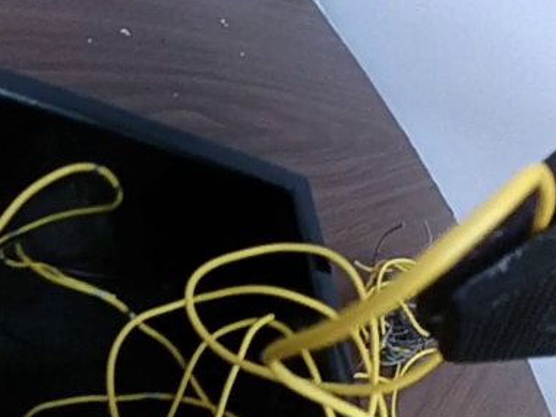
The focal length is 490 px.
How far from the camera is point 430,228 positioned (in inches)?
17.20

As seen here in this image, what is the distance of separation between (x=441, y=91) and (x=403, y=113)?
0.181ft

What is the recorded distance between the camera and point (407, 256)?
37.6cm

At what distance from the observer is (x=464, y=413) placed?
320 millimetres

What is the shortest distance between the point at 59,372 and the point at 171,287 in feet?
0.20

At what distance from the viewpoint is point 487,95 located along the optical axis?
0.52 m

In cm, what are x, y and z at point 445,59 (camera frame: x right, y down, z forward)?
(19.6, -17.8, 54.3)

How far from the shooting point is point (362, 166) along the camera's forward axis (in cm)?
40.2

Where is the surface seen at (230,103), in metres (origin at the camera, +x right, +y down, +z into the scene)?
(-0.031, -0.070, 0.320)

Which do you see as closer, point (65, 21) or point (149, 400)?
point (149, 400)

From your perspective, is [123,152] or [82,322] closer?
[123,152]

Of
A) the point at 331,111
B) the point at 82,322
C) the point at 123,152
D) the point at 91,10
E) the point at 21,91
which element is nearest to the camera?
the point at 21,91

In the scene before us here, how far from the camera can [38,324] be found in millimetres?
154

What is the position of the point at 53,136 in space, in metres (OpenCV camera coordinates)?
(-0.056, -0.019, 0.115)

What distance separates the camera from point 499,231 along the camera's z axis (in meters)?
0.06

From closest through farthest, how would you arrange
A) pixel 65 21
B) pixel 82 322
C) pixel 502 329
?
pixel 502 329, pixel 82 322, pixel 65 21

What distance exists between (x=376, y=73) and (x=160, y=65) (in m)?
0.37

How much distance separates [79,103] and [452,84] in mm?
510

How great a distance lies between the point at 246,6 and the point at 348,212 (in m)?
0.22

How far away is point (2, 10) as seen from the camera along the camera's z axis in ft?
0.73

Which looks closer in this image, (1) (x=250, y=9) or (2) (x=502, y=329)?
(2) (x=502, y=329)

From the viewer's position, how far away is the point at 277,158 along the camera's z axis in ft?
1.05

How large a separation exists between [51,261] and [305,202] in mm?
91
